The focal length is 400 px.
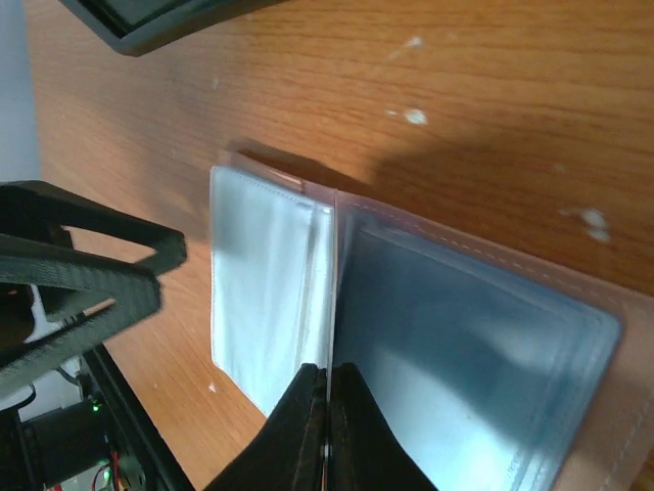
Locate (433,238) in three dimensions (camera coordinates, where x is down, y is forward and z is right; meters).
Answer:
(-0.001, 0.102, 0.027)

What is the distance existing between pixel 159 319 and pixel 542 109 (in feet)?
0.818

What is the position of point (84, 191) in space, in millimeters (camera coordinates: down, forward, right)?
(-46, 351, -215)

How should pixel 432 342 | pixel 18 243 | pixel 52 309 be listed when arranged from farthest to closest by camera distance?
pixel 52 309
pixel 18 243
pixel 432 342

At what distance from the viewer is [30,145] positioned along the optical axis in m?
0.522

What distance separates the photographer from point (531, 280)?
0.282ft

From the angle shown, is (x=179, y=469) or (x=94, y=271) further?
(x=179, y=469)

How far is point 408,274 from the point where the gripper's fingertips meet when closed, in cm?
3.4

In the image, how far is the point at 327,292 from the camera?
0.422 feet

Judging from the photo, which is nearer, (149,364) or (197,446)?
(197,446)

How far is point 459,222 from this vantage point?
3.91 inches

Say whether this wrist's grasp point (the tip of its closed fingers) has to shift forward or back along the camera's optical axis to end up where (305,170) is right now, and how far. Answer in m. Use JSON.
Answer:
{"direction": "forward", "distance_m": 0.042}

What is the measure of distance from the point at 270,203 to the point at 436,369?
7.9 centimetres

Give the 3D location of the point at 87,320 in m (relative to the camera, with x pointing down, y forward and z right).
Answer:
(0.026, 0.135, -0.081)

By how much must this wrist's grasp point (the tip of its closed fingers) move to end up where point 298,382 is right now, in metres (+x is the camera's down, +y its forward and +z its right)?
(-0.006, -0.018, -0.007)

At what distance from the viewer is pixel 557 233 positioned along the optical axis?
0.084m

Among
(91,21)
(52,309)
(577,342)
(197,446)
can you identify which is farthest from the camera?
(197,446)

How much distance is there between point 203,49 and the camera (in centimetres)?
17.3

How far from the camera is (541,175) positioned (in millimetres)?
84

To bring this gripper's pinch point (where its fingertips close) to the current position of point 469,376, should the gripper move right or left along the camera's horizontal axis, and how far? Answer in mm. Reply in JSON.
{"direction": "right", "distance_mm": 34}

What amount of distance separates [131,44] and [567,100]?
0.474 feet

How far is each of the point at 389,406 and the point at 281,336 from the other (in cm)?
5.0

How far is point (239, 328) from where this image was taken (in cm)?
17.3

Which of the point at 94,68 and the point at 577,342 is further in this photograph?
the point at 94,68

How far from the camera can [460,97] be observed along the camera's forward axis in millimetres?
94

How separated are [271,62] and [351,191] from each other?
59 millimetres

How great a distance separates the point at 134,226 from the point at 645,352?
183 mm
